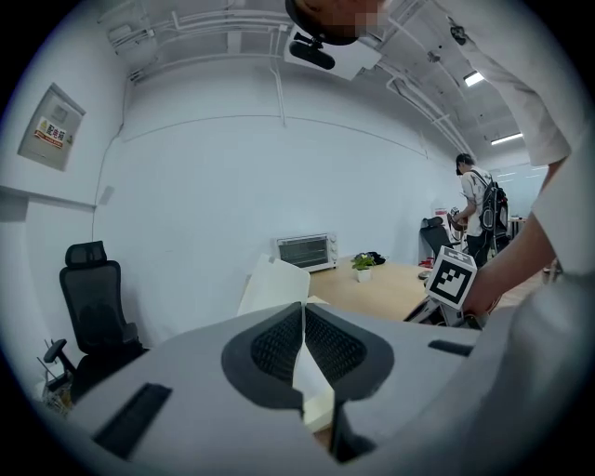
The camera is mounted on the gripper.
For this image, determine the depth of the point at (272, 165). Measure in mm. 1057 mm
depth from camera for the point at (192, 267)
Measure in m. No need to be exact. 0.89 m
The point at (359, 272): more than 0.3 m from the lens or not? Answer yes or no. yes
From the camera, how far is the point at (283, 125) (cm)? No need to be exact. 107 cm
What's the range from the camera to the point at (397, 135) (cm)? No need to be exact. 159 cm
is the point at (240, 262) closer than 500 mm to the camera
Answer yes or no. no
